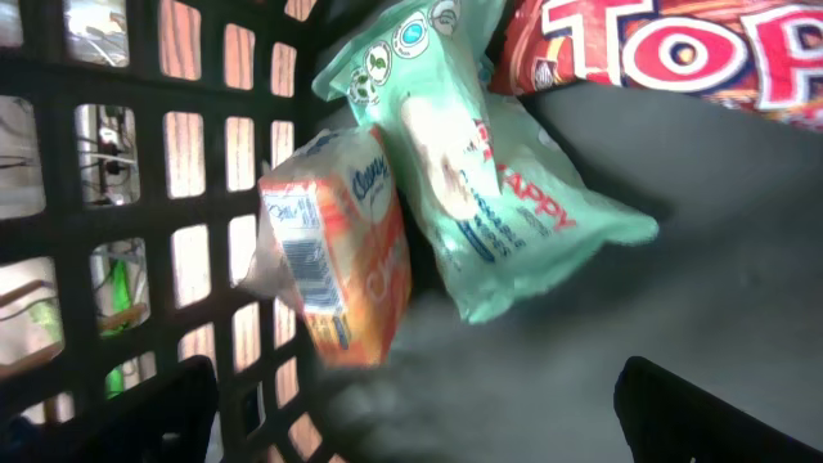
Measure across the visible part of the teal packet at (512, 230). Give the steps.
Actual size ≈ 6.0 cm
Edges: (454, 298), (571, 164)
Size in the image = √((571 − 454)² + (298 − 164)²) = 178 px
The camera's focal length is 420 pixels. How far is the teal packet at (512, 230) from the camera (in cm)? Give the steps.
Depth = focal length × actual size / size in the image = 420 × 6.0 / 178 = 14.2 cm
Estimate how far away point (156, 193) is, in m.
0.12
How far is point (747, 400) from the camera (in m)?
0.16
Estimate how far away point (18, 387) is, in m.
0.09
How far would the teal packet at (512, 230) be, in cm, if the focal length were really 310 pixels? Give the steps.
Depth = focal length × actual size / size in the image = 310 × 6.0 / 178 = 10.4 cm
